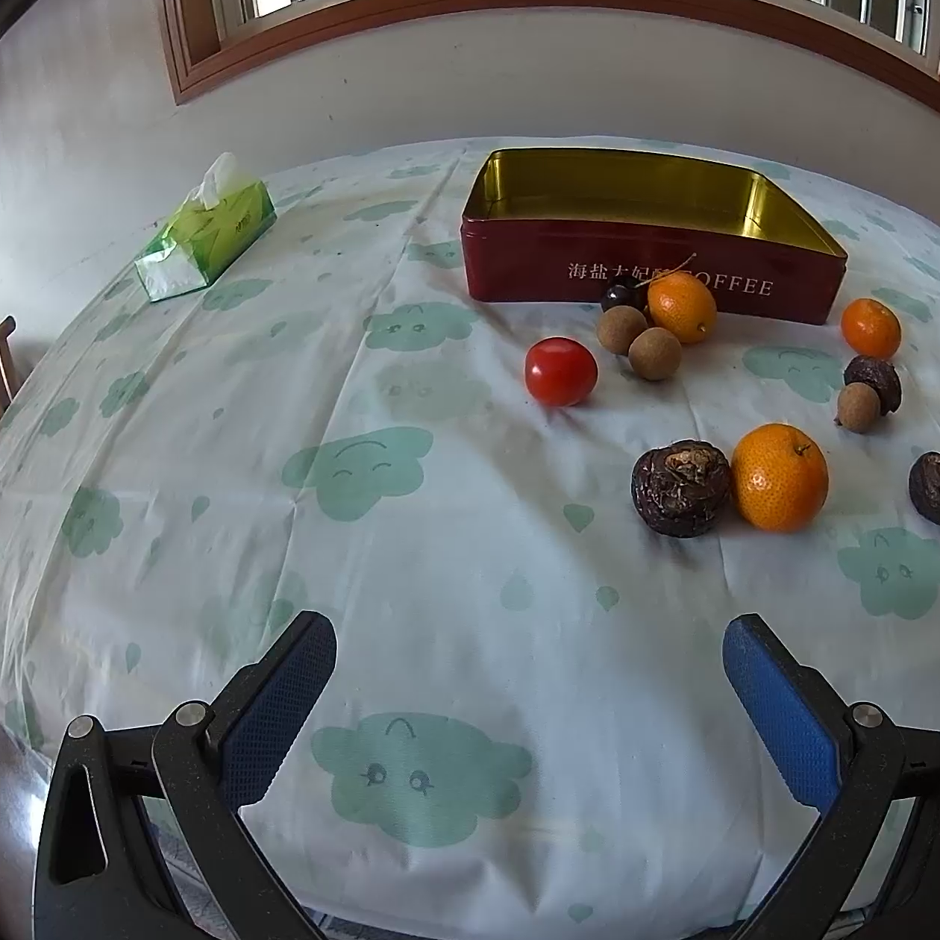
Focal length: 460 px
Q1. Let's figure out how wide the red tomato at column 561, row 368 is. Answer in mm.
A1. Around 30mm.

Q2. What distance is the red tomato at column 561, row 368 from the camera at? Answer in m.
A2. Around 0.184m.

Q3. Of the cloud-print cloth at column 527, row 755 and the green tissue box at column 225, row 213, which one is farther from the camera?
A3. The green tissue box.

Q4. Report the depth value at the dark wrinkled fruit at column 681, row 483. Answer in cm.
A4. Around 15.2cm.

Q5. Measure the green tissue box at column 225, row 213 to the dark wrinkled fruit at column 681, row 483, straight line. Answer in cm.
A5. Around 45.0cm.

